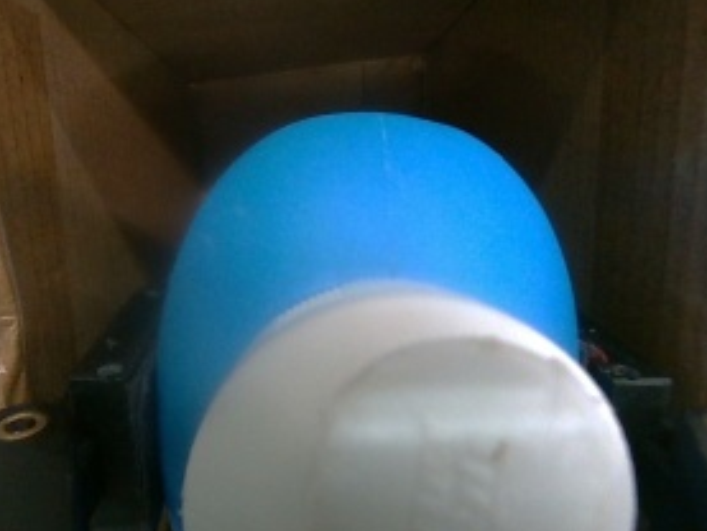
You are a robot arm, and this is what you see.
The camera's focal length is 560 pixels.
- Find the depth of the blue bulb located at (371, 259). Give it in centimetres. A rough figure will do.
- 7 centimetres, roughly.
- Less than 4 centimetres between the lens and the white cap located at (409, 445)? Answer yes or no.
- no
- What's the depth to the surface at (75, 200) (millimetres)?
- Approximately 94 millimetres.
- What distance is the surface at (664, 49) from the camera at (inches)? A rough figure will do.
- Roughly 3 inches.
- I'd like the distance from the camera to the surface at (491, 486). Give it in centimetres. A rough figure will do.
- It's 6 centimetres away.
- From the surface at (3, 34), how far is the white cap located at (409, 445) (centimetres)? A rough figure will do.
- The distance is about 8 centimetres.
